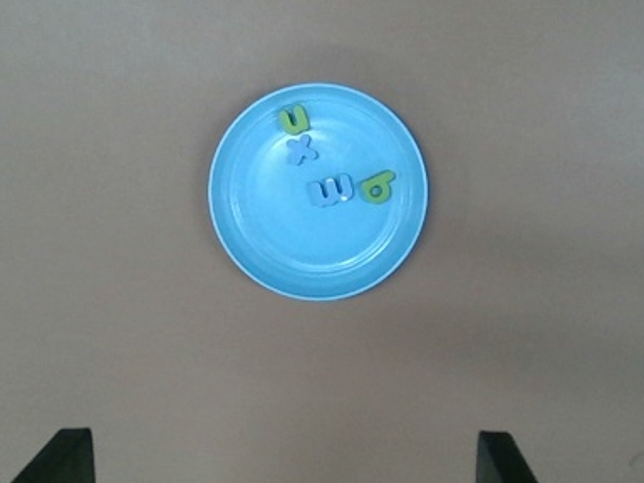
(1) how far away is the surface at x=576, y=188 from the camera in this shot
Roughly is fine.
Solution: 61 centimetres
(2) how far away is the surface at x=316, y=62 from the camera in this shot
Roughly is fine.
Solution: 59 centimetres
(3) how far away is the surface at x=458, y=262 from the camera in this shot
Roughly is fine.
Solution: 63 centimetres
